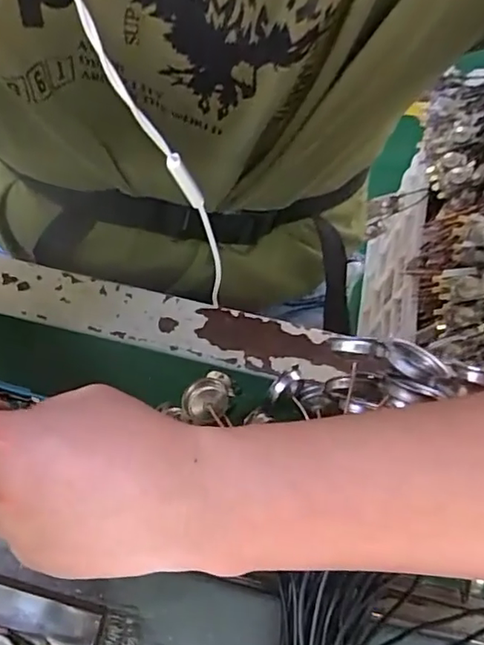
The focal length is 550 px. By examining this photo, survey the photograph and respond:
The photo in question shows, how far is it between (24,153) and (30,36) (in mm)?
92

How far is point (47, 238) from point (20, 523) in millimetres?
237

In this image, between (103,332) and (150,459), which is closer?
(150,459)

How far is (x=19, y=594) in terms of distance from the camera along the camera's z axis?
0.239m

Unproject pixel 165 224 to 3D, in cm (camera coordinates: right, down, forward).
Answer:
(-5.5, -6.3, 38.3)

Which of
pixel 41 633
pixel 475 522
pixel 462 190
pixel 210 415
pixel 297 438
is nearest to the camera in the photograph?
pixel 475 522

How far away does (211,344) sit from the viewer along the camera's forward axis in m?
0.360

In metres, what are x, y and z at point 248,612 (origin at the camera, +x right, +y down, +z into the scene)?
(0.003, 0.152, 0.267)

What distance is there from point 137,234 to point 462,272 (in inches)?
17.68

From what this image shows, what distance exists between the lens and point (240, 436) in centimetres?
19.4

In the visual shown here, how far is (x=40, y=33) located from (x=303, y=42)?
0.117 meters

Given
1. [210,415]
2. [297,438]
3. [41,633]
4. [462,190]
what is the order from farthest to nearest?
[462,190] → [210,415] → [41,633] → [297,438]

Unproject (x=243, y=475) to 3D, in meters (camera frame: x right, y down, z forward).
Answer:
(0.000, 0.054, 0.186)

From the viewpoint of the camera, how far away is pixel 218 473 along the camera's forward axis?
0.619 ft

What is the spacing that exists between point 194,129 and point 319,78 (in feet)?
0.226

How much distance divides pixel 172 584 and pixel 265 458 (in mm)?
133

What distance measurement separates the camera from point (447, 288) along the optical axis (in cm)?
69.3

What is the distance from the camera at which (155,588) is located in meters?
0.271

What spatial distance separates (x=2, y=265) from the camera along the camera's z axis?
36.4 centimetres

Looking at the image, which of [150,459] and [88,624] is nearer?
[150,459]

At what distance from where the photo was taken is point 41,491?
0.197 metres

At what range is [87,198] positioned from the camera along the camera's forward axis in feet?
1.234

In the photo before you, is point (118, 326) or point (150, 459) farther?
point (118, 326)
